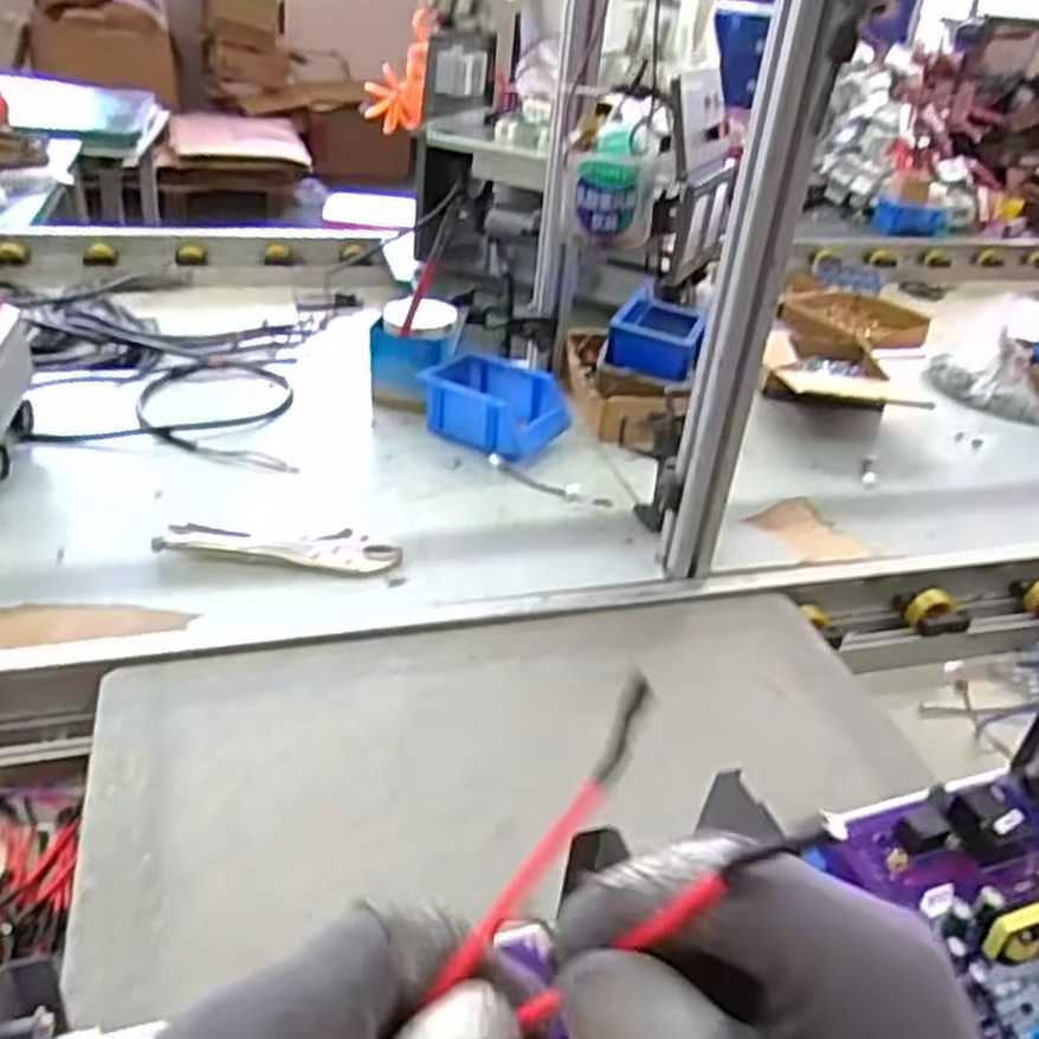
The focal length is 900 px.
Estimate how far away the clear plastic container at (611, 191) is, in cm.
60.9
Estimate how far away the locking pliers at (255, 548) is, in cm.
83.2
